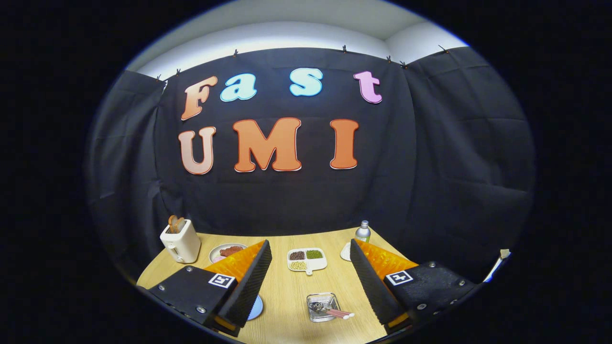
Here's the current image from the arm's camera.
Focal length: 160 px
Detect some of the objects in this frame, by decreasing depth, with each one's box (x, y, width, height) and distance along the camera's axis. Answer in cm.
- orange letter: [330, 119, 29, 50]; 82.3 cm
- orange letter: [233, 118, 68, 54]; 76.5 cm
- pink letter: [354, 71, 28, 33]; 74.0 cm
- blue letter: [289, 68, 34, 29]; 71.3 cm
- orange letter: [178, 127, 38, 48]; 69.9 cm
- blue letter: [220, 74, 37, 28]; 67.9 cm
- orange letter: [181, 76, 37, 44]; 64.2 cm
- white divided plate: [287, 247, 41, 28]; 51.3 cm
- plastic bottle: [355, 220, 16, 22]; 51.0 cm

